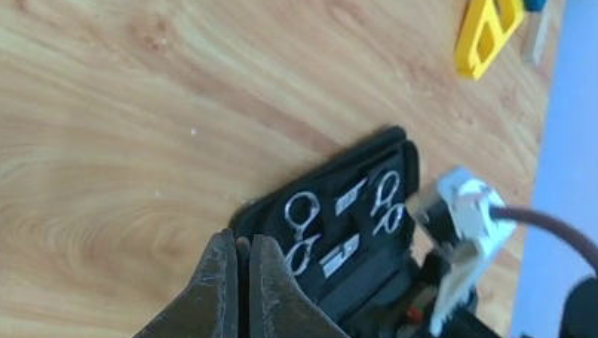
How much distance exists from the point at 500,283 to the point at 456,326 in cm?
50.0

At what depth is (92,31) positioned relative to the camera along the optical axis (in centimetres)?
28.4

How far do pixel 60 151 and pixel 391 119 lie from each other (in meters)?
0.312

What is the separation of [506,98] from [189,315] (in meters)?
0.725

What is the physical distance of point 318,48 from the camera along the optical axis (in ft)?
1.428

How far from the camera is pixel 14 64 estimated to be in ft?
0.834

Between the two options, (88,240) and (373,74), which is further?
(373,74)

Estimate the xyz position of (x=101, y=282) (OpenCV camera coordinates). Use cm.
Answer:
(-9.5, 5.4, 30.0)

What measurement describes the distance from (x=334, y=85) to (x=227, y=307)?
369 mm

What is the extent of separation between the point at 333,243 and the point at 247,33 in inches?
6.37

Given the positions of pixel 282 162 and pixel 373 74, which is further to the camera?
pixel 373 74

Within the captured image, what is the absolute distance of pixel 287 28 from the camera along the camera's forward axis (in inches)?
15.89

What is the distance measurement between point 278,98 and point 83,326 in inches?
7.20

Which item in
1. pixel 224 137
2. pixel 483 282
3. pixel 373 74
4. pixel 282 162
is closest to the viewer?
pixel 224 137

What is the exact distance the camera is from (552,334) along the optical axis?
32.96 inches

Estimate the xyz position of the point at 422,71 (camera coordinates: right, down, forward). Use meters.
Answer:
(0.106, -0.085, 0.571)

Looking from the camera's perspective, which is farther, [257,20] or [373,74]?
[373,74]

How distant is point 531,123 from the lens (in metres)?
0.856

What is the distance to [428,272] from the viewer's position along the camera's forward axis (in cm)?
37.4

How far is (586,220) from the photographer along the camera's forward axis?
86.2 centimetres

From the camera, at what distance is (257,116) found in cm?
38.7

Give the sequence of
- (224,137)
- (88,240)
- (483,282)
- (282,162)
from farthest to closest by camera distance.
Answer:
(483,282) > (282,162) > (224,137) > (88,240)

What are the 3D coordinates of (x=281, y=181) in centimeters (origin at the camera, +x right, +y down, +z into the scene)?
(-1.2, 0.8, 41.3)
